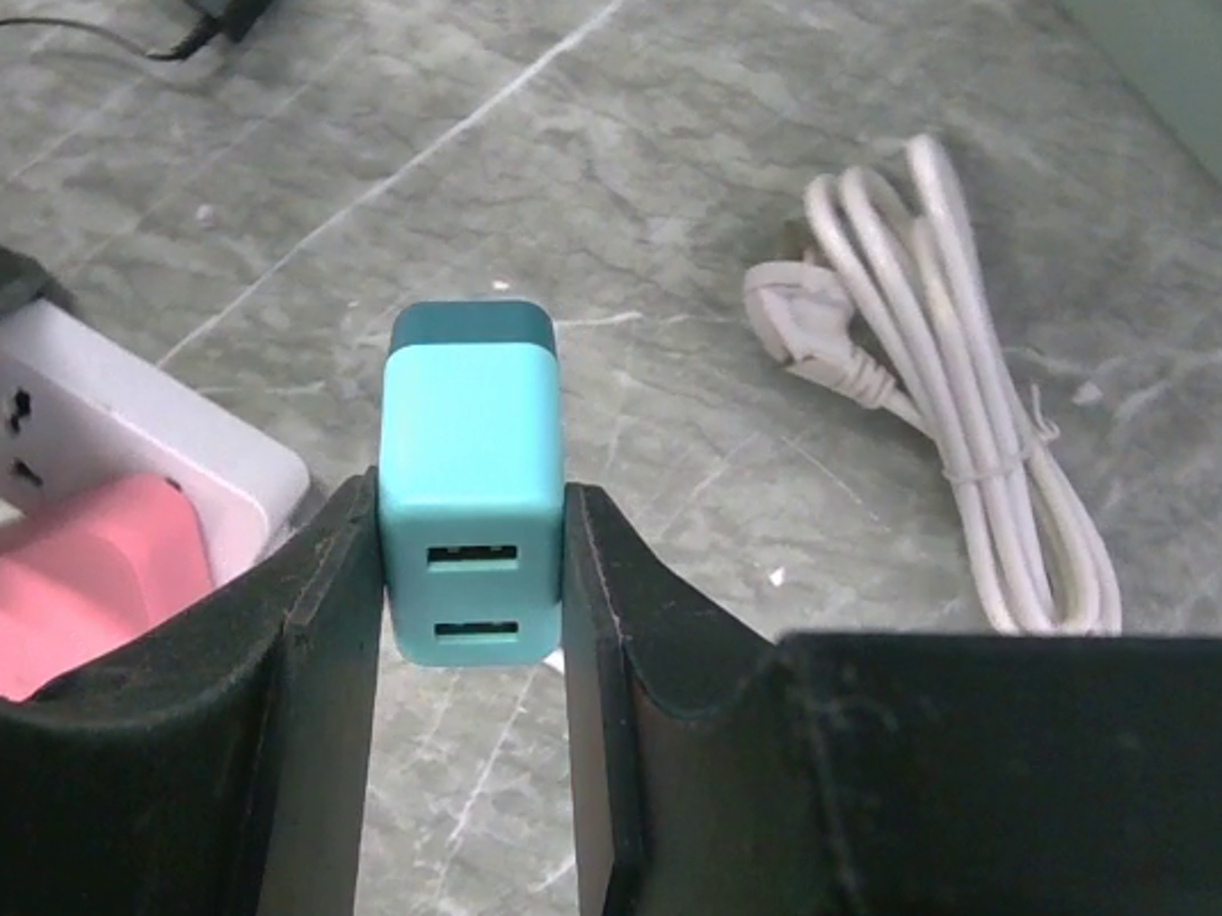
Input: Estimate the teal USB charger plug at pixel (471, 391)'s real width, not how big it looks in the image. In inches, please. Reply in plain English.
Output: The real-world width of the teal USB charger plug at pixel (471, 391) is close to 1.0in.
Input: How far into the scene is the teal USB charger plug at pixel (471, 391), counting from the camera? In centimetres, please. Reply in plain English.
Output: In this image, the depth of the teal USB charger plug at pixel (471, 391) is roughly 14.5cm.
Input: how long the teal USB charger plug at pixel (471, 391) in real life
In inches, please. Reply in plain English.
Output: Taking its longest dimension, the teal USB charger plug at pixel (471, 391) measures about 2.2in.
